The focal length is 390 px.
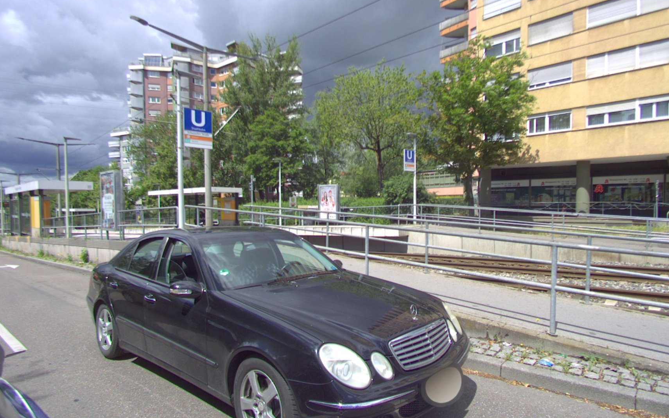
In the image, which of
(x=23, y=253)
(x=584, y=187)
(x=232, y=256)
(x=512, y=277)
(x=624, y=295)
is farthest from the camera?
(x=584, y=187)

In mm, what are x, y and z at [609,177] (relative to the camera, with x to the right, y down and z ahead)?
(17550, -1927, 24757)

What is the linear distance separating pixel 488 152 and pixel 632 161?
30.6ft

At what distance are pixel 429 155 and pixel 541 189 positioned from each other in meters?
9.29

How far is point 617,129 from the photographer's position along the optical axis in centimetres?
2133

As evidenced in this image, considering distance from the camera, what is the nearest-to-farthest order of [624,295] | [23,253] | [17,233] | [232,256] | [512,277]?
[232,256]
[624,295]
[512,277]
[23,253]
[17,233]

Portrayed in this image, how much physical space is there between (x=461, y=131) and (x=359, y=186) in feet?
97.1

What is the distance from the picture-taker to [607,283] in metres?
7.99

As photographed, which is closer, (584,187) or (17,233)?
(584,187)

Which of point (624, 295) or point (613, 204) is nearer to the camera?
point (624, 295)

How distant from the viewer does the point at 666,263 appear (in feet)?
33.8

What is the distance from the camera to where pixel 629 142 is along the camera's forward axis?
2095 cm

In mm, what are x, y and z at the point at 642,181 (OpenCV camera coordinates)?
(18825, -1664, 23680)

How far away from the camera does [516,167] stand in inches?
1077

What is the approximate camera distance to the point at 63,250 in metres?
16.1

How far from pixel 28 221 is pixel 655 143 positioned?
34.0 meters

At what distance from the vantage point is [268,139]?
160ft

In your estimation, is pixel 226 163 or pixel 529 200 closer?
pixel 529 200

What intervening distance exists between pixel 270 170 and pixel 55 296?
41468mm

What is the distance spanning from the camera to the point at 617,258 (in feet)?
36.6

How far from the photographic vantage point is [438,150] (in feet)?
78.3

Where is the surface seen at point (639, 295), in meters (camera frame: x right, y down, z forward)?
(5.45, 1.51, 6.89)

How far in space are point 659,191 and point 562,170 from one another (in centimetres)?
536
